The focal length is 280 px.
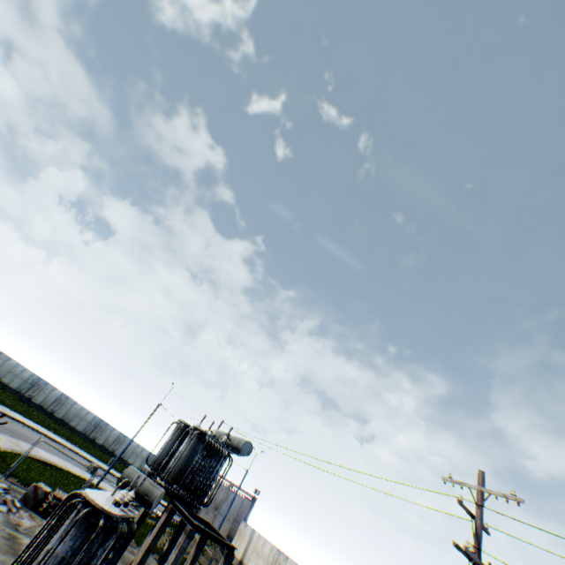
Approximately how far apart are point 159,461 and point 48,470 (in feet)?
30.8

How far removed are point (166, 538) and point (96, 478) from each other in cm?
971

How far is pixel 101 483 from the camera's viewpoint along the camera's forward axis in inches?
1037

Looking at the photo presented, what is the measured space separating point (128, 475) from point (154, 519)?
18.5 m

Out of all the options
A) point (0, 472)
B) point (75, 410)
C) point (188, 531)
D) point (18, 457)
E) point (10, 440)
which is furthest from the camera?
point (75, 410)

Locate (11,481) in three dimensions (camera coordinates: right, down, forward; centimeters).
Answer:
(-1404, 1030, 1461)

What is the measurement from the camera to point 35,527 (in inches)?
492

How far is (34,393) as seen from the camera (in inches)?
1629

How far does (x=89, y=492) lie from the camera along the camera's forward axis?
29.5 ft

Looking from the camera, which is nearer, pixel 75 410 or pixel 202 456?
pixel 202 456

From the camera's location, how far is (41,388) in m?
41.9

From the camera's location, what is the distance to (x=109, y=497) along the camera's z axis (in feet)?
32.4

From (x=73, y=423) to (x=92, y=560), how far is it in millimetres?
45020

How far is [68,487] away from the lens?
61.5 feet

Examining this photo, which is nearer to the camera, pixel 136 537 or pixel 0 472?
pixel 0 472

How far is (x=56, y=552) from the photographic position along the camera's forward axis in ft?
26.2

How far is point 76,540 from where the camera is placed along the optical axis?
8.16 m

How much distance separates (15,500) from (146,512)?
6.38 metres

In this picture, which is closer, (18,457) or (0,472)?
(0,472)

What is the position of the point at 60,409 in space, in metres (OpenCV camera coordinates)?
(-33.55, 19.14, 42.69)

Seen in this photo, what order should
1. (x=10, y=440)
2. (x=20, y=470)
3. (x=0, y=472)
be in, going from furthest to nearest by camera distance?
1. (x=10, y=440)
2. (x=20, y=470)
3. (x=0, y=472)

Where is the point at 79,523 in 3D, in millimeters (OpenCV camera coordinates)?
(-6027, 7151, 8367)

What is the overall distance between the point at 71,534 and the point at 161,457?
26.7 feet
